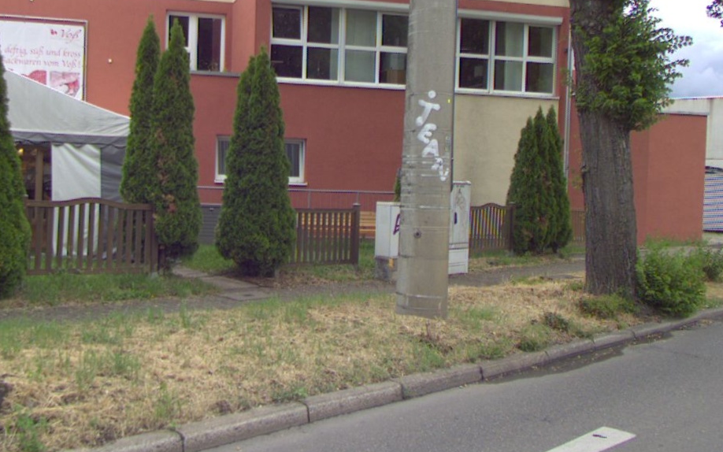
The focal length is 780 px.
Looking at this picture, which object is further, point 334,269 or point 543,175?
point 543,175

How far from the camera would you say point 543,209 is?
17675 millimetres

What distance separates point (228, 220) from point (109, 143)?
2367mm

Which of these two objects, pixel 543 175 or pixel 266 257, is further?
pixel 543 175

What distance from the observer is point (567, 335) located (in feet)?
29.1

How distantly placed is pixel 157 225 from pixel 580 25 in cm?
607

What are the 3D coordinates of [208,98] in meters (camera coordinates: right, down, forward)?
(-3.60, -2.90, 18.02)

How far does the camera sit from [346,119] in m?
19.4

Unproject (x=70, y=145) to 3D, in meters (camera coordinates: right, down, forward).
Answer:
(-4.55, -1.21, 11.67)

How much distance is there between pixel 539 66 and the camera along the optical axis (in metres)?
22.3

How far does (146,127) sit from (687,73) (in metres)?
6.94

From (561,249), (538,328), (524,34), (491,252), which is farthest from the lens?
(524,34)

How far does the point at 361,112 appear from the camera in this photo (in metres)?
19.5

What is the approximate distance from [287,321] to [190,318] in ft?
3.12

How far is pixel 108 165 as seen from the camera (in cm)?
1188

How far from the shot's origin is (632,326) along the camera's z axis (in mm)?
9971

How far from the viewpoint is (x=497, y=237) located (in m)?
20.2

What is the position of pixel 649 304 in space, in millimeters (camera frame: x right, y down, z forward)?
(3592, 953, 10848)

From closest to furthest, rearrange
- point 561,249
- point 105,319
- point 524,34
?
point 105,319
point 561,249
point 524,34

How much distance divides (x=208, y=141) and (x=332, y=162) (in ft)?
10.3

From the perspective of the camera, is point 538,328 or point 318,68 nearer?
point 538,328

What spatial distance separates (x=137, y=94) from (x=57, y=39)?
10012 millimetres

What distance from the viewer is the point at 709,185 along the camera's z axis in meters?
26.7
